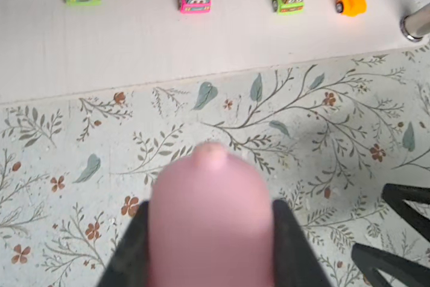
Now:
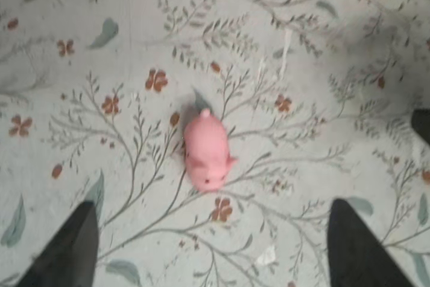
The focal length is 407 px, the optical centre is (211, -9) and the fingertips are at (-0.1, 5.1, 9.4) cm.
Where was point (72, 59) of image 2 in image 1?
[63, 193]
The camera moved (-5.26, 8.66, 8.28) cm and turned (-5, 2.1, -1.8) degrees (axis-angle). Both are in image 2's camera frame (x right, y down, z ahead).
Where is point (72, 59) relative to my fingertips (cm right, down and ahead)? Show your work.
In image 1: (63, 193)
Lens distortion: small, but non-square pixels can throw off triangulation
Estimated depth ≈ 28.8 cm
Right of the camera ≈ -9.9 cm
Down from the camera ≈ 4.5 cm
From the fingertips = (right, down, depth) − fingertips = (-9.9, 4.5, 28.8) − (-0.1, 5.1, 9.4) = (-9.8, -0.6, 19.4) cm
Would closing now pinch that exact spot? no
